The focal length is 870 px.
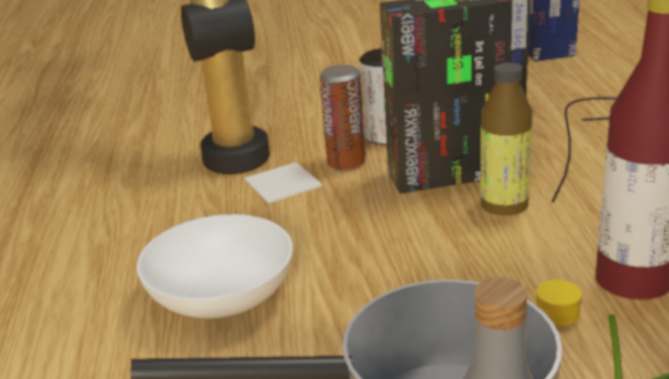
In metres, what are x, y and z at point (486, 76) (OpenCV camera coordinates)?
(0.180, -0.134, 1.054)

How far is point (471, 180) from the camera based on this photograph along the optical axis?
1.116 meters

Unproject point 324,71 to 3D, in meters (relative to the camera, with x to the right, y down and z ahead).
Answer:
(-0.013, -0.152, 1.130)

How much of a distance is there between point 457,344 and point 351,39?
0.950 metres

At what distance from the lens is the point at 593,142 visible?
46.90 inches

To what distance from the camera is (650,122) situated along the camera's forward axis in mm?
793

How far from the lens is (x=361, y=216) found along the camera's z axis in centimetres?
106.5

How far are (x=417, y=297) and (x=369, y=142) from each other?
19.74 inches

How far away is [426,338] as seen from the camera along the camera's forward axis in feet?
2.601

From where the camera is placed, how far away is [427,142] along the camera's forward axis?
3.542 ft

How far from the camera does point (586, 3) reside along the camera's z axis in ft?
5.625

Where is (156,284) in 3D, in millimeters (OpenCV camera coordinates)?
(-191, 102, 925)

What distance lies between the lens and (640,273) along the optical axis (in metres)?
0.865

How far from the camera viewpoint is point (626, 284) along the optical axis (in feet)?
2.877
